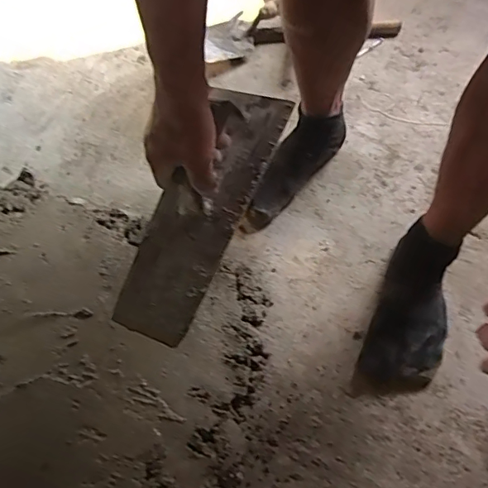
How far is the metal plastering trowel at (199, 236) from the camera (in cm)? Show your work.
Edges: (255, 93), (141, 333)
Real size ≈ 28.3 cm
Size in the image = sqrt((255 - 141)^2 + (333 - 93)^2) = 266 px
Focal length ≈ 490 px
Distance = focal length * real size / size in the image = 490 * 28.3 / 266 = 52.1 cm
